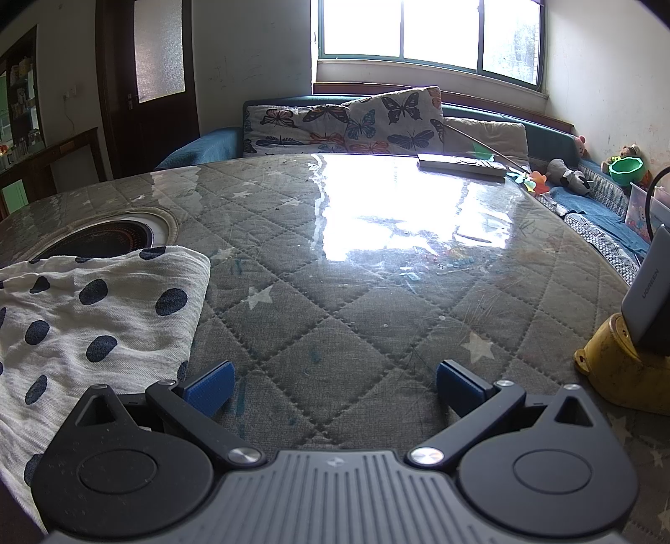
Tell me how far into the scene the spot at (x=487, y=319) sits, measured from the camera. Roughly is fine.
0.20 meters from the camera.

Distance between the spot at (x=358, y=151) and the spot at (x=270, y=530) please
Roughly is fine.
The distance is about 1.69 meters.

please estimate depth for the spot at (x=358, y=151)
Roughly is fine.
Roughly 1.53 meters.

How far off is the spot at (x=234, y=502) from whoever took this picture? Roughly is fine.
Roughly 0.04 meters from the viewpoint.

Looking at this photo, is the spot at (x=188, y=333) farther from the camera than the spot at (x=429, y=70)? (yes/no)
no

